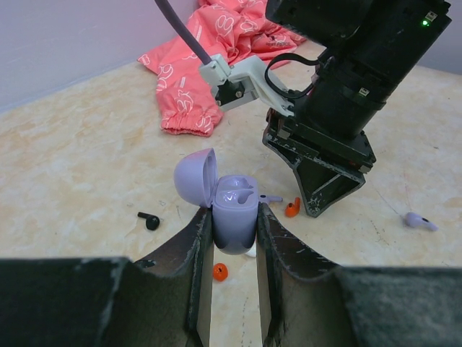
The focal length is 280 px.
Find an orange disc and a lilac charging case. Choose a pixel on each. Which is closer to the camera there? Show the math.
Orange disc: at (220, 270), depth ≈ 26.7 cm
Lilac charging case: at (232, 195), depth ≈ 12.9 cm
Comparison: 12.9 < 26.7
Answer: lilac charging case
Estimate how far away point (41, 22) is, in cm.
49.6
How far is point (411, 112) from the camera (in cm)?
46.8
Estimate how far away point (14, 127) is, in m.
0.46
